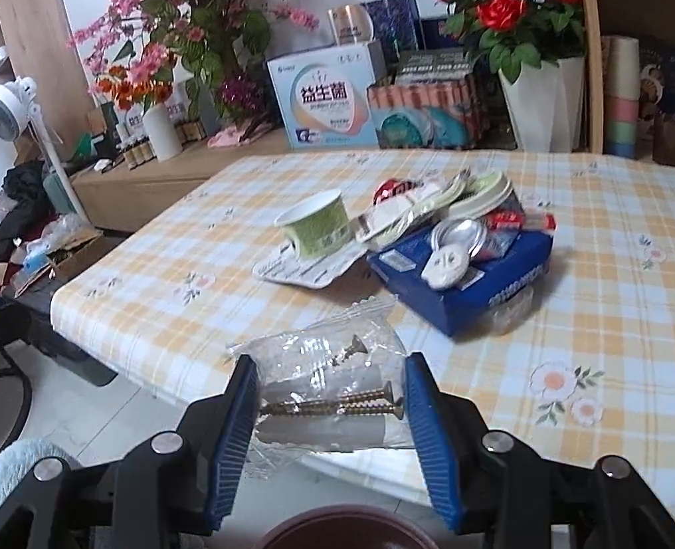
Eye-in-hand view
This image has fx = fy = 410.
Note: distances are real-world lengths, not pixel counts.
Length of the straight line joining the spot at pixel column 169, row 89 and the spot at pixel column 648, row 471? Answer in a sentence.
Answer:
Measured in 3D, the distance from the spot at pixel column 169, row 89 to the spot at pixel column 648, row 471 is 1538 millimetres.
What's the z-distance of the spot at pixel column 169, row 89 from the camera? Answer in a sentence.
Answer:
The camera is separated from the spot at pixel column 169, row 89 by 1247 millimetres.
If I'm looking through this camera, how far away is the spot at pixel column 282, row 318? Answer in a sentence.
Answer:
In this image, the depth of the spot at pixel column 282, row 318 is roughly 432 millimetres.
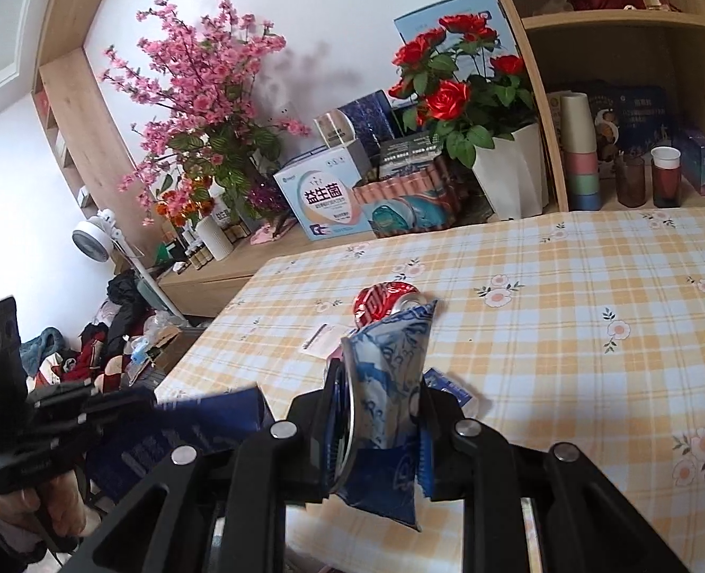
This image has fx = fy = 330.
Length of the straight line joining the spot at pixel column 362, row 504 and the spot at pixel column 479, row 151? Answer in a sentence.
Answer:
Measured in 3D, the distance from the spot at pixel column 362, row 504 to the spot at pixel column 479, row 151 is 586 millimetres.
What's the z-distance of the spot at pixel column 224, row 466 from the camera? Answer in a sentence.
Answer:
The camera is separated from the spot at pixel column 224, row 466 by 74 millimetres.
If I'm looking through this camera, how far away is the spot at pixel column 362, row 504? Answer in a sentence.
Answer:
In this image, the depth of the spot at pixel column 362, row 504 is roughly 87 millimetres.
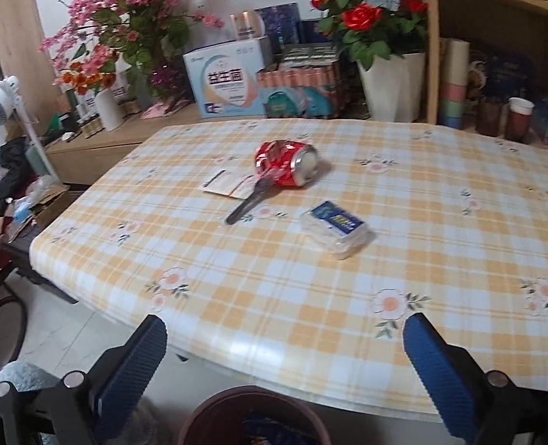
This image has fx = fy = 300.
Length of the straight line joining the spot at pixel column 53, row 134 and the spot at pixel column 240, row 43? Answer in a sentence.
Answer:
Measured in 3D, the distance from the spot at pixel column 53, row 134 to the spot at pixel column 240, row 43 is 1526 millimetres.
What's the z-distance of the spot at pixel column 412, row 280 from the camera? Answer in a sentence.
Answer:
The camera is separated from the spot at pixel column 412, row 280 by 307 millimetres.
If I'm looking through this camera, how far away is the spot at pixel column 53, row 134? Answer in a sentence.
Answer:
In this image, the depth of the spot at pixel column 53, row 134 is roughly 1470 millimetres.
